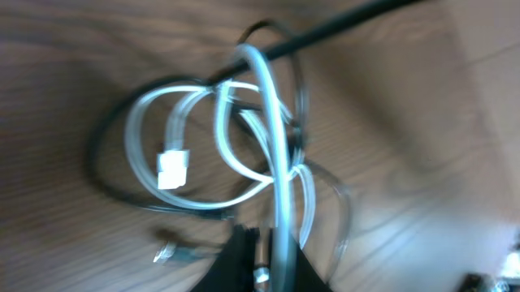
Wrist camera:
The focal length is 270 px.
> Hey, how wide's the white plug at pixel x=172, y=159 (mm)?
20 millimeters
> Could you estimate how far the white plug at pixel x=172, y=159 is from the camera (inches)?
7.6 inches
